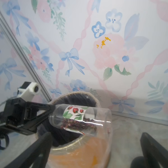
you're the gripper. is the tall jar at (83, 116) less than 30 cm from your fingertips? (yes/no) Yes.
